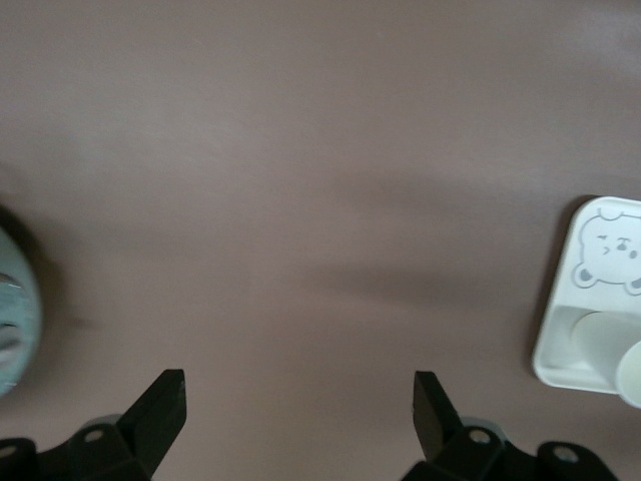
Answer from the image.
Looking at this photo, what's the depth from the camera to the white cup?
390 millimeters
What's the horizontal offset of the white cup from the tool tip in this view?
Right: 297 millimeters
